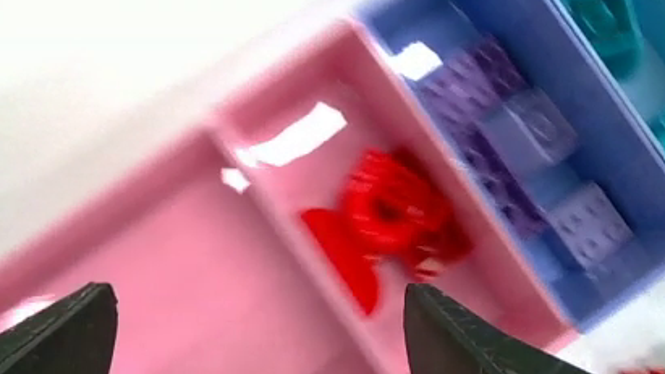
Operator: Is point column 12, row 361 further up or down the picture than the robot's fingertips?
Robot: down
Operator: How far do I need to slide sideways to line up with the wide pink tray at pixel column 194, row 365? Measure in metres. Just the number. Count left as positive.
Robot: +0.039
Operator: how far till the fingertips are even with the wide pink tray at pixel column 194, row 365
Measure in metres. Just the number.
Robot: 0.073
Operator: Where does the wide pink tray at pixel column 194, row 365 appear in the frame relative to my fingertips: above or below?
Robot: below
